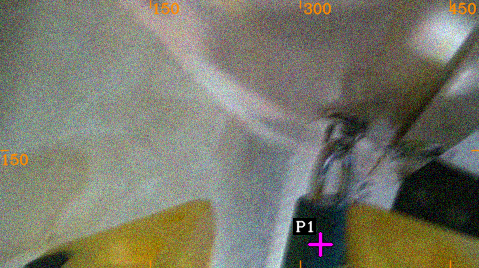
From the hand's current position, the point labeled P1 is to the right.
